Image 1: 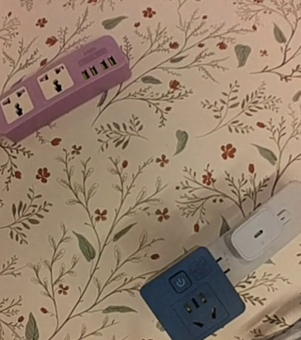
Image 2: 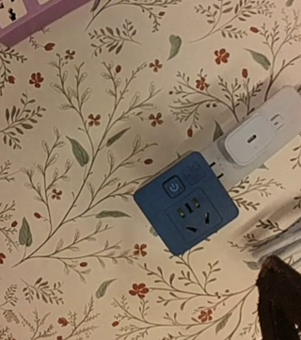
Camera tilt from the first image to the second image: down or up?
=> down
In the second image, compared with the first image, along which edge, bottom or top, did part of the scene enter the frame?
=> bottom
